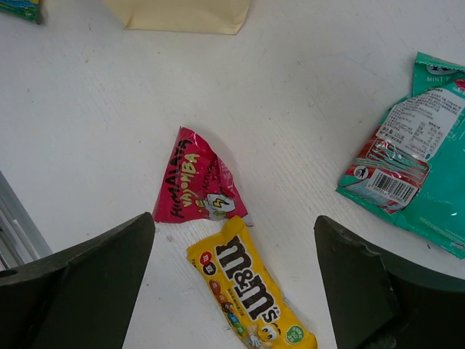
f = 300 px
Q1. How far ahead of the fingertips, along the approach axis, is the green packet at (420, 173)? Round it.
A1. Around 0.08 m to go.

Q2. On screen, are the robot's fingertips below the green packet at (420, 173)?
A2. Yes.

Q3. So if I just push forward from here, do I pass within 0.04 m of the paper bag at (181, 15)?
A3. No.

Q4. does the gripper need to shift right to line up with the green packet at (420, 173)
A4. Yes.

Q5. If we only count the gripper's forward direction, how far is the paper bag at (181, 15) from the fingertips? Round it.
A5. 0.21 m along the approach axis.

